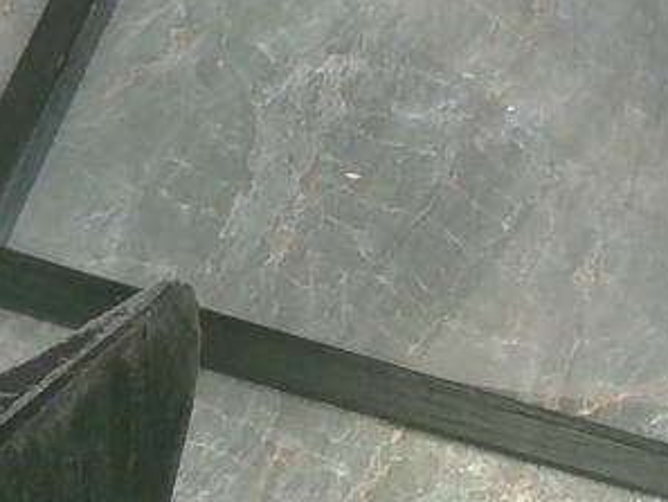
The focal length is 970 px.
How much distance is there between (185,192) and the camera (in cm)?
40.5

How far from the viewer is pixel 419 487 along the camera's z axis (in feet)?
1.258

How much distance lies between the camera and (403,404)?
391mm

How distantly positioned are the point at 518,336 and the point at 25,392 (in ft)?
1.045

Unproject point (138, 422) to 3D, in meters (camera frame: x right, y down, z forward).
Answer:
(-0.023, 0.021, 0.125)

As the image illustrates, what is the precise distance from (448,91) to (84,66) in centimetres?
15.5

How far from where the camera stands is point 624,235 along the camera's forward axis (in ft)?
1.381

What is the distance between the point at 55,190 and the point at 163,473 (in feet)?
0.928

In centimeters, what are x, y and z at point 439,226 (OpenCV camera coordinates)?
(4.6, -1.1, 41.3)

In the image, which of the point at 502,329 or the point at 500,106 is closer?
the point at 502,329

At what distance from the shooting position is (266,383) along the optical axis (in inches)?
15.25

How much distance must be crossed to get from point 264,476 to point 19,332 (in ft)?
0.349

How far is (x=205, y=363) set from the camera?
0.387 meters

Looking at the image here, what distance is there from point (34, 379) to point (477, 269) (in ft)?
1.036

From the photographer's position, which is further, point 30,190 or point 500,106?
point 500,106

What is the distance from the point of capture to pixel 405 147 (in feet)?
1.381

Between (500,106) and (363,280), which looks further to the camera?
(500,106)

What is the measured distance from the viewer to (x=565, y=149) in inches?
16.88

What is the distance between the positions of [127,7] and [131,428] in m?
0.333

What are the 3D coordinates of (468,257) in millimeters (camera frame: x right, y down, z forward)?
(58, 3, 411)

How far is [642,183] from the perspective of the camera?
42.9 cm
